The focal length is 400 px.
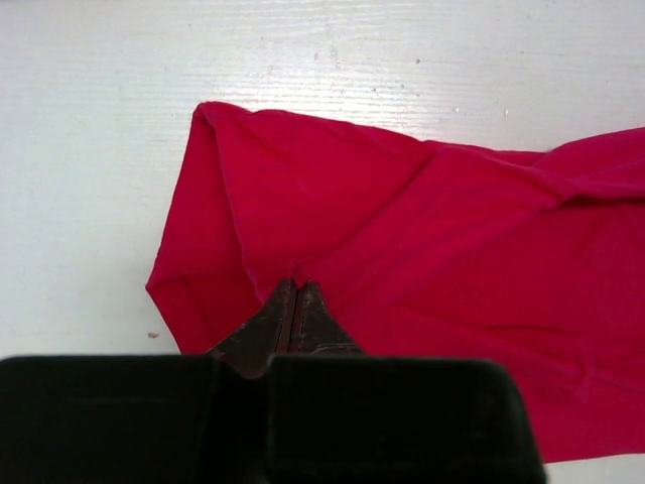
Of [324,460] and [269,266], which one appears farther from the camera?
[269,266]

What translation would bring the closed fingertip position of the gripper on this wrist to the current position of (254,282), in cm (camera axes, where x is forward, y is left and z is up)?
(7.5, 2.9, -0.4)

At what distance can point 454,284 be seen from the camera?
0.254 metres

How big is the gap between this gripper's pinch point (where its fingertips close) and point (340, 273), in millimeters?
75

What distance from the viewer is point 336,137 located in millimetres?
231

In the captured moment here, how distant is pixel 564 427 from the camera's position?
0.945 ft

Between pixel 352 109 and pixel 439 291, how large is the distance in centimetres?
13.0

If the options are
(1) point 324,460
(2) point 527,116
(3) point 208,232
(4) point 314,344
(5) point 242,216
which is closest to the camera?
(1) point 324,460

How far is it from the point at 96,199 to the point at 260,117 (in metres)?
0.116

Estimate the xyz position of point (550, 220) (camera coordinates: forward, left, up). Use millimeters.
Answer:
(263, -158, 17)

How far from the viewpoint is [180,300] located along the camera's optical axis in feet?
0.827

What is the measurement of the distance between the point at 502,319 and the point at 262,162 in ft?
0.619

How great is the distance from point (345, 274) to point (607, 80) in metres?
0.230

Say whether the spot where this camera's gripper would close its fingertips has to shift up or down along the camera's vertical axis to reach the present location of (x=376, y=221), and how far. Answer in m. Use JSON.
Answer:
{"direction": "up", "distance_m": 0.030}

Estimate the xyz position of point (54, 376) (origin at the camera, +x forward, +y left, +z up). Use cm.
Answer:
(3.4, 2.2, -1.1)

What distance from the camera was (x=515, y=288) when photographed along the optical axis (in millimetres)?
264

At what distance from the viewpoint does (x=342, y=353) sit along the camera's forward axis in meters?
0.080

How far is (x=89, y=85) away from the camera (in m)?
0.239

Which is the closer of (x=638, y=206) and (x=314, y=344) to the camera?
(x=314, y=344)

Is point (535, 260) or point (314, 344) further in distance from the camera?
point (535, 260)

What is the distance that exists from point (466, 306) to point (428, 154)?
10.2cm

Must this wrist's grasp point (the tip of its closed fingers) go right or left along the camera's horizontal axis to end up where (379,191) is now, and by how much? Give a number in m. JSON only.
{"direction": "right", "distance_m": 0.043}

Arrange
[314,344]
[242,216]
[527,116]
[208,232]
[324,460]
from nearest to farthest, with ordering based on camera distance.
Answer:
[324,460]
[314,344]
[242,216]
[208,232]
[527,116]

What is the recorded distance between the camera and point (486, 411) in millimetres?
31

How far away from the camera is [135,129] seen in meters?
0.244

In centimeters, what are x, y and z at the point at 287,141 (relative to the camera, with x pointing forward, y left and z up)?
(22.9, 1.6, 6.0)

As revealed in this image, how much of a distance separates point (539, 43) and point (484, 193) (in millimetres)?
127
